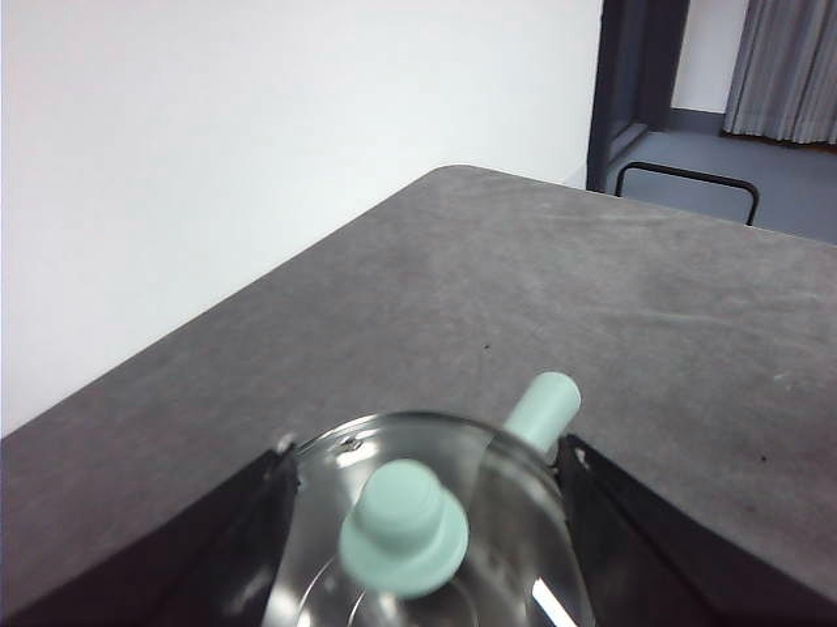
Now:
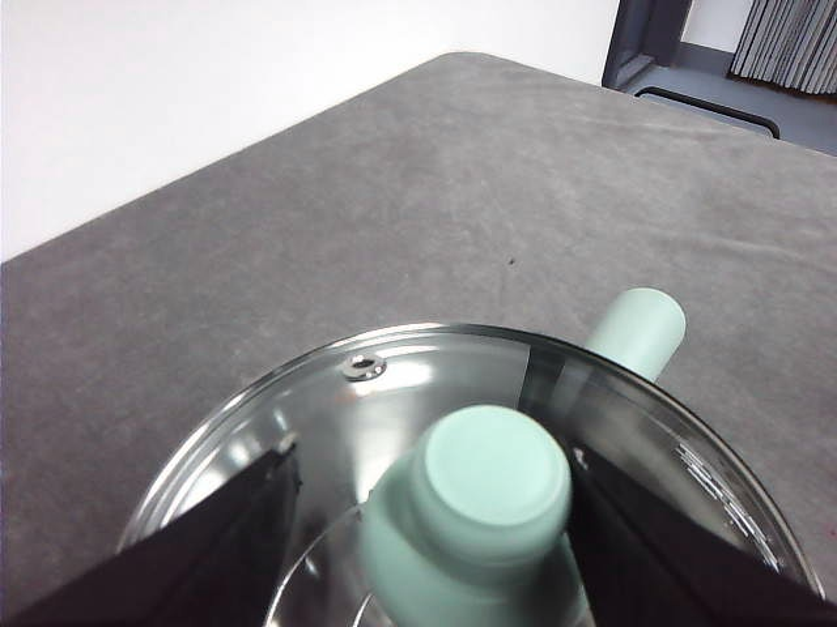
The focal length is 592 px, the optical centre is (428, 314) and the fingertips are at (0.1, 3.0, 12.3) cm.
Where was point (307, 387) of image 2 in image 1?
[314, 460]
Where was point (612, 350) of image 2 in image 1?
[518, 422]
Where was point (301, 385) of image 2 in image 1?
[310, 459]
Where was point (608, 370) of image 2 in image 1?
[503, 438]
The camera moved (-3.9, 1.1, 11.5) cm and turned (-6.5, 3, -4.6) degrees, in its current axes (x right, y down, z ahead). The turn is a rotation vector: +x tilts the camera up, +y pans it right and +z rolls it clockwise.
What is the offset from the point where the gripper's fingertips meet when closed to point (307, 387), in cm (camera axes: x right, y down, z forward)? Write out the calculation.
In image 1: (314, 460)
Lens distortion: small, but the point shifts too little to triangulate reliably
Depth by eye ≈ 17.8 cm
Right of the camera = (x - centre x) * depth / focal length = (307 - 428) * 17.8 / 592 = -3.6 cm
Down from the camera = (y - centre y) * depth / focal length = (387 - 314) * 17.8 / 592 = 2.2 cm
From the fingertips = (right, down, depth) - fingertips = (-3.6, 2.2, 17.8) - (0.1, 3.0, 12.3) = (-3.7, -0.8, 5.5) cm
Would the fingertips close on that exact spot? no
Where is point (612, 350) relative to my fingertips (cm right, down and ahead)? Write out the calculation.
In image 1: (518, 422)
Lens distortion: small
With the camera's turn undone = (518, 422) rotated by (6.5, -3, 4.6) degrees = (479, 359)
Parallax in x = 479 - 612 = -133 px
Pixels from centre = 479 - 428 = 51 px
Depth = (focal length * move right - pixels from centre * move ahead) / parallax = (592 * (-3.9) - 51 * 11.5) / (-133) = (-2308.8 - 586.5) / (-133) = -2895.3 / (-133) = 21.8 cm
Right of the camera = (x - centre x) * depth / focal length = (612 - 428) * 21.8 / 592 = 6.8 cm
Down from the camera = (y - centre y) * depth / focal length = (350 - 314) * 21.8 / 592 = 1.3 cm
From the fingertips = (right, down, depth) - fingertips = (6.8, 1.3, 21.8) - (0.1, 3.0, 12.3) = (6.7, -1.7, 9.5) cm
Would the fingertips close on that exact spot? no
